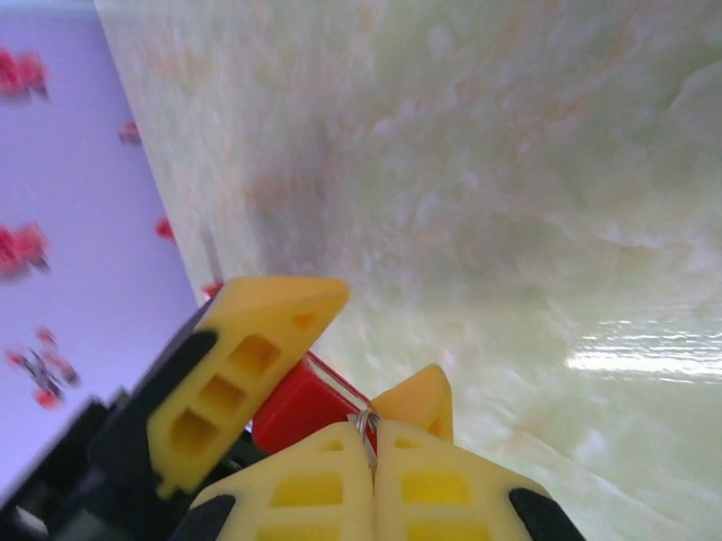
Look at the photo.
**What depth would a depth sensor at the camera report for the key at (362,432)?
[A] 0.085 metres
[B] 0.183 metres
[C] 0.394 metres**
[A]

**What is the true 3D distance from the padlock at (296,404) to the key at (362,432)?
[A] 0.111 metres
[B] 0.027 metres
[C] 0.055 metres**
[B]

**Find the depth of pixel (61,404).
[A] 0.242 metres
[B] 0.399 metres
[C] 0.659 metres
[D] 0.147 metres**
[C]

